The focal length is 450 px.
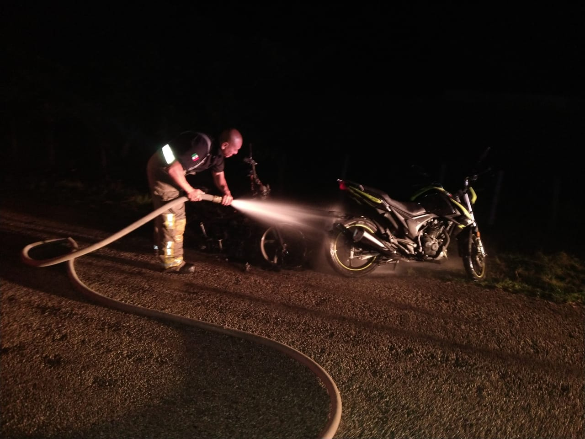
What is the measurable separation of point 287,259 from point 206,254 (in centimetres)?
113

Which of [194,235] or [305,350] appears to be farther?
[194,235]

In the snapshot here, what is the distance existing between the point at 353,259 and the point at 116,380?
322cm

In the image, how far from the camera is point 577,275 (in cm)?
645

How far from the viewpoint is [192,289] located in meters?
4.96

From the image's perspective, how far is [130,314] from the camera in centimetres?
427

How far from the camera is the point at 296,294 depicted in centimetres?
505

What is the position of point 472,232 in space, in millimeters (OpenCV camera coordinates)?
(2374, 165, 5941)

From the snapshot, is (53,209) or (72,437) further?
(53,209)

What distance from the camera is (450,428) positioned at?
316 cm

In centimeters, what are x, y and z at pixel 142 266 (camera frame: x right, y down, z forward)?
(-182, 57, 549)

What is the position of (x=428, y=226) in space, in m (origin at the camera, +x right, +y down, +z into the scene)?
(1.78, 0.09, 5.92)

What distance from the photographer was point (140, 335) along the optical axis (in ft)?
12.9

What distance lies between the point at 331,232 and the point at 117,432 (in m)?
3.31

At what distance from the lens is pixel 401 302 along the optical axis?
505 cm

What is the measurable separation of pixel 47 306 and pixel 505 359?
429 cm

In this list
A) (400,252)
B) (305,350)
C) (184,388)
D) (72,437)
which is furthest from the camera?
(400,252)

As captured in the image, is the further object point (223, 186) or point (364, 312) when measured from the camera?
point (223, 186)

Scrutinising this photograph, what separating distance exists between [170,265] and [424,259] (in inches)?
127

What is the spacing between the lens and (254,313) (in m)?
4.50

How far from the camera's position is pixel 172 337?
3.93m

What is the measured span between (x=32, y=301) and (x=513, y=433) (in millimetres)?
4311

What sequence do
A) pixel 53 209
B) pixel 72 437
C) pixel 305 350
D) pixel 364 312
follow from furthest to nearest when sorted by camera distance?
pixel 53 209, pixel 364 312, pixel 305 350, pixel 72 437
